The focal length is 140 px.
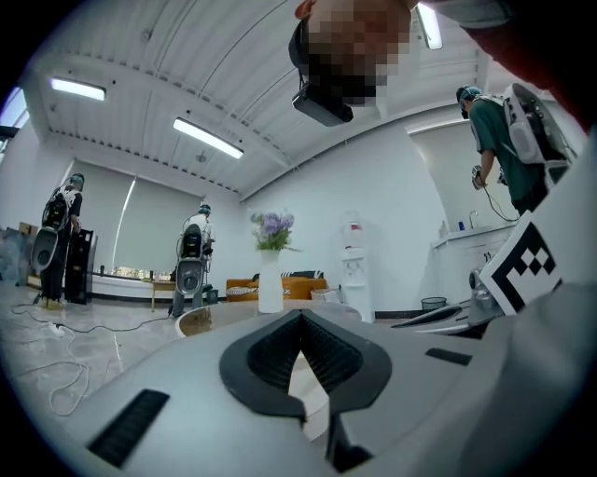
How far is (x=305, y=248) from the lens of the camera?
2217 millimetres

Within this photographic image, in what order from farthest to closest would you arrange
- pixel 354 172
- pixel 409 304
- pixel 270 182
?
1. pixel 270 182
2. pixel 354 172
3. pixel 409 304

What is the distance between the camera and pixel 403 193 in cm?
152.7

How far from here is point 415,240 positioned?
140.9 cm

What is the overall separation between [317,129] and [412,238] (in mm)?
2211

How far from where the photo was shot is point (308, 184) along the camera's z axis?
92.98 inches

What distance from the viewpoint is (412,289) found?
1.361 m

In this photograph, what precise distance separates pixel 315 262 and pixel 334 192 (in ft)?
3.645

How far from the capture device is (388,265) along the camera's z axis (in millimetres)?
1550

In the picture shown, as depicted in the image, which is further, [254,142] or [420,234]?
[254,142]

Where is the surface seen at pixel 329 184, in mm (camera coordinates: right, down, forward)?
(497, -867, 2132)

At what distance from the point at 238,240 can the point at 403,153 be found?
3674 millimetres

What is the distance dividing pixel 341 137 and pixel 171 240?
3945mm

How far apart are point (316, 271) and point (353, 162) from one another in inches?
69.87

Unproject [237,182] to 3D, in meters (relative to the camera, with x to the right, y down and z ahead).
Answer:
(-1.463, -1.370, 3.081)

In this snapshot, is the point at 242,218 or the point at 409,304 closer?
the point at 409,304

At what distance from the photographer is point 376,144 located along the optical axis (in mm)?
1761

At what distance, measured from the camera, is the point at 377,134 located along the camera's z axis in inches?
69.00

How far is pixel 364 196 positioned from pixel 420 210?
75.6 centimetres

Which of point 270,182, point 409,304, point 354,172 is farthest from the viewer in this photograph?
point 270,182

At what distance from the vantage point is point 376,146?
1761mm

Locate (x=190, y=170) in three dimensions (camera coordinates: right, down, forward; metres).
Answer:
(-2.284, -1.471, 2.378)

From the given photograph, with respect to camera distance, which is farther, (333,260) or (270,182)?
(270,182)
